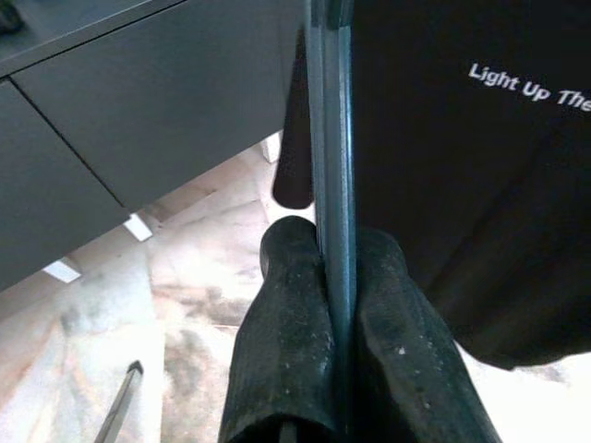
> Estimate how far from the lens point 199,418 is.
0.748 m
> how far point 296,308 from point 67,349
0.967 m
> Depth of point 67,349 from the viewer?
0.835 m
